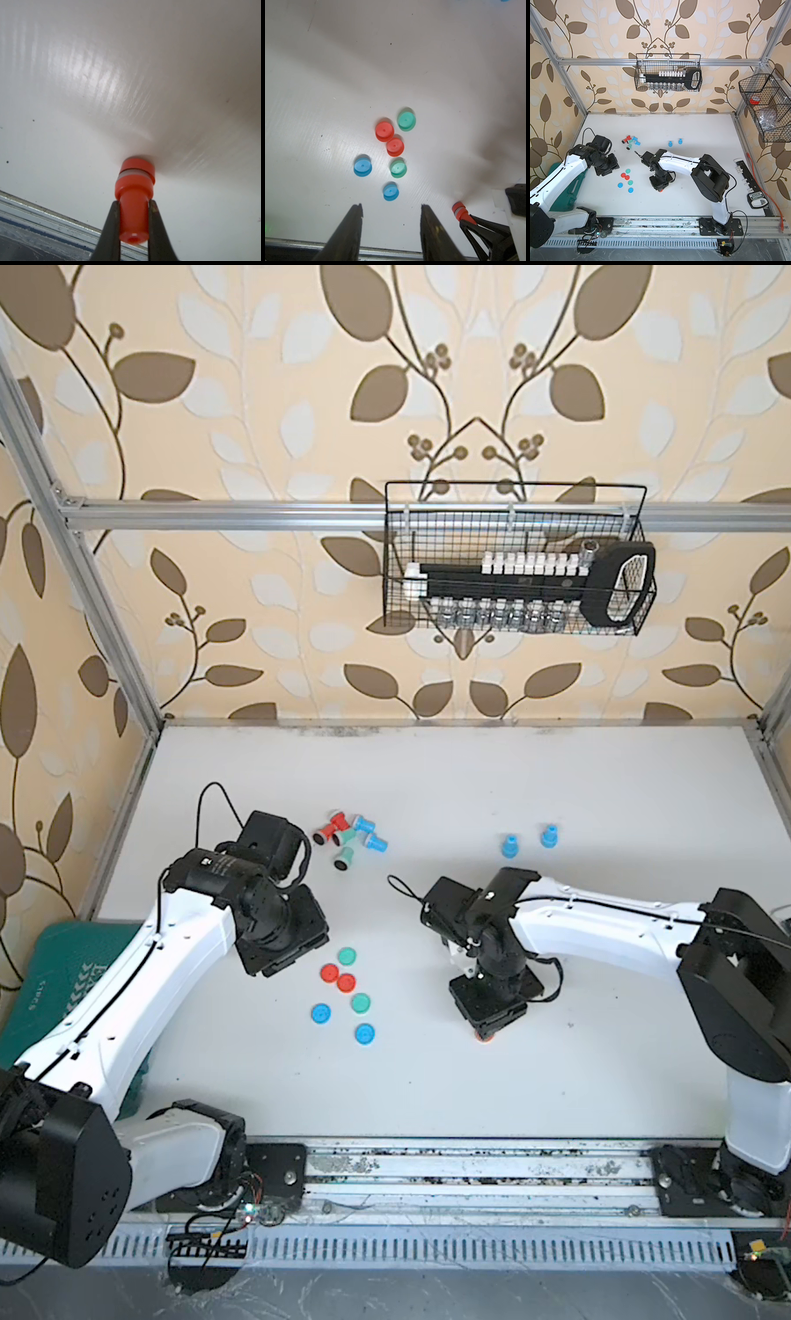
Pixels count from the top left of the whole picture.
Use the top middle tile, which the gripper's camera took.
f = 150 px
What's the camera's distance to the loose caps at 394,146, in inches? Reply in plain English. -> The z-distance from the camera to the loose caps at 394,146 is 8.4in.
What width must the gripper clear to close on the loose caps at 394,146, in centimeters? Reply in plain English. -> The physical width of the loose caps at 394,146 comes out to 2.7cm.
